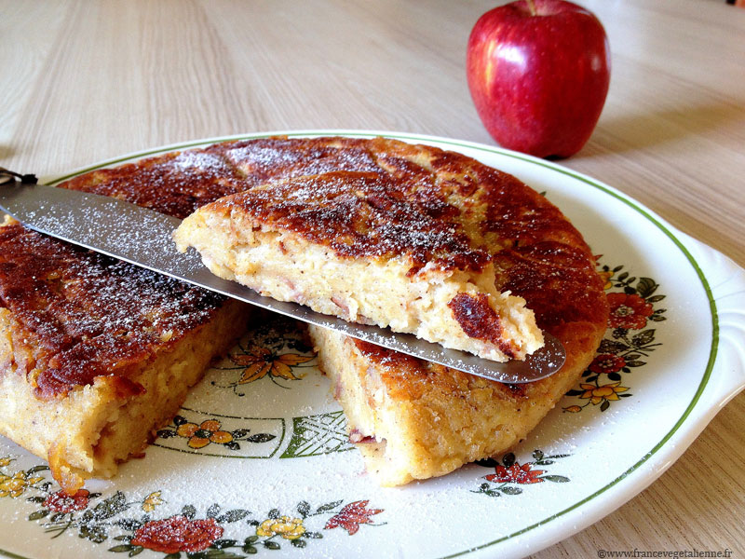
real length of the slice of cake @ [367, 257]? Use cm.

10.5

